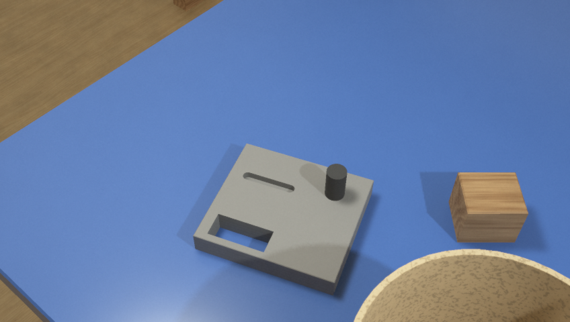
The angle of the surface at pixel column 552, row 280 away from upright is 0°.
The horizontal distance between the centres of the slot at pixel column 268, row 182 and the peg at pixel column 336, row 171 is 0.056 meters.
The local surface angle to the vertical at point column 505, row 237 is 0°.
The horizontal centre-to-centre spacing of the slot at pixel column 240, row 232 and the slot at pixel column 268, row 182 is 0.056 meters.
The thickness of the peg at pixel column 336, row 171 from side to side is 0.017 meters.
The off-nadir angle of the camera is 41°.
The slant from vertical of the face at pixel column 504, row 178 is 90°.
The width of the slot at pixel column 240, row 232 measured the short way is 0.021 meters.
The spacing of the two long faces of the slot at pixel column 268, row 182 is 0.008 meters.
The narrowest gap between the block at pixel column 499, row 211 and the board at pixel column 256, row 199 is 0.066 meters.
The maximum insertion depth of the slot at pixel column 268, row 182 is 0.006 meters.
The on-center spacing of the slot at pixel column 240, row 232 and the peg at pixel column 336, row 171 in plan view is 0.086 meters.
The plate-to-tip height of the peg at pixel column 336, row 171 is 0.028 meters.
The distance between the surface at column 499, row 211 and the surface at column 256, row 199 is 0.192 meters.
